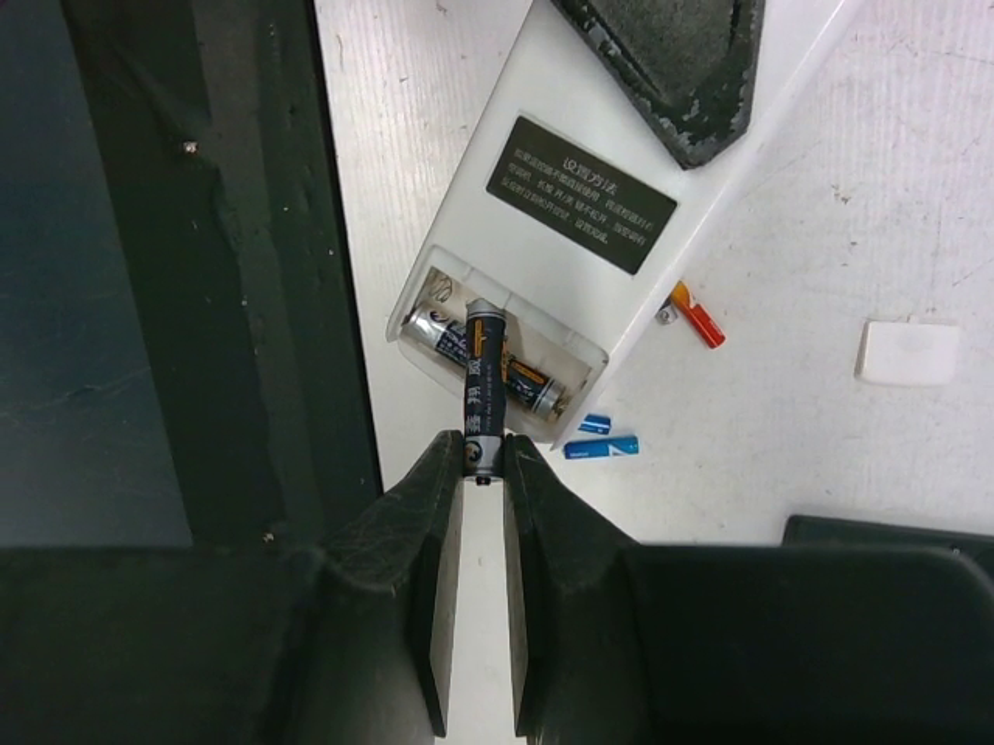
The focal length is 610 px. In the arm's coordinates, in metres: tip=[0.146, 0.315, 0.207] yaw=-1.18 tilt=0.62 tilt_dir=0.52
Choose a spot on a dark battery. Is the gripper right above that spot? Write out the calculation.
Dark battery: at (485, 402)
Where the gripper would land: (481, 447)
Error right in the image ≈ 0.001 m
Error up in the image ≈ 0.013 m
Image right, in the arm's axes = (cos(yaw), sin(yaw)) = (cos(-1.18), sin(-1.18)) = (0.381, -0.925)
Image up, in the arm's axes = (-sin(yaw), cos(yaw)) = (0.925, 0.381)
Move = error right * image right + error up * image up = 0.001 * (0.381, -0.925) + 0.013 * (0.925, 0.381) = (0.012, 0.004) m
New position = tip + move = (0.146, 0.315) + (0.012, 0.004) = (0.158, 0.319) m
Length of the move = sqrt(0.012^2 + 0.004^2) = 0.013 m
Lined up (within 0.02 m)? 0.013 < 0.02, so yes
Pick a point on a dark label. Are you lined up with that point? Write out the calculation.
Dark label: at (547, 177)
Where the gripper would land: (481, 447)
Error right in the image ≈ 0.014 m
Error up in the image ≈ 0.062 m
Image right, in the arm's axes = (cos(yaw), sin(yaw)) = (cos(-1.18), sin(-1.18)) = (0.381, -0.925)
Image up, in the arm's axes = (-sin(yaw), cos(yaw)) = (0.925, 0.381)
Move = error right * image right + error up * image up = 0.014 * (0.381, -0.925) + 0.062 * (0.925, 0.381) = (0.063, 0.011) m
New position = tip + move = (0.146, 0.315) + (0.063, 0.011) = (0.209, 0.326) m
Length of the move = sqrt(0.063^2 + 0.011^2) = 0.064 m
Lined up (within 0.02 m)? 0.064 >= 0.02, so no
